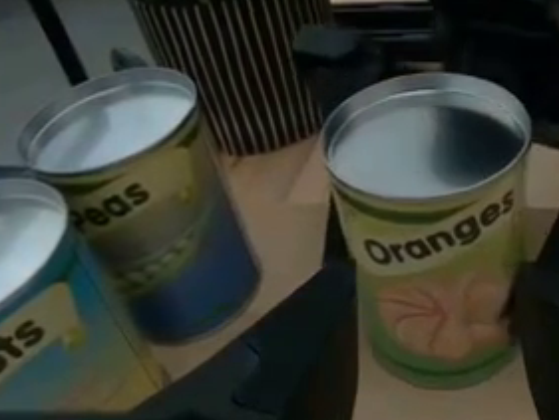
[request] The point at (339, 387) vs the point at (106, 383): is the first one nearer the camera? Return JSON.
[reply] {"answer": true}
[request] distance camera the point at (552, 399)
In m, please. Return JSON.
[reply] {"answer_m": 0.086}
[request] In this picture, how far from the camera is the point at (506, 267) (m)? Return JSON.
[reply] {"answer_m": 0.202}
[request] How far would I have to move to get from the point at (554, 301) to the point at (106, 383) in a straight line (m)? Return JSON.
[reply] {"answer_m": 0.176}
[request] For this image, determine the depth of the point at (512, 26). In m, please. Return JSON.
[reply] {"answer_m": 0.222}
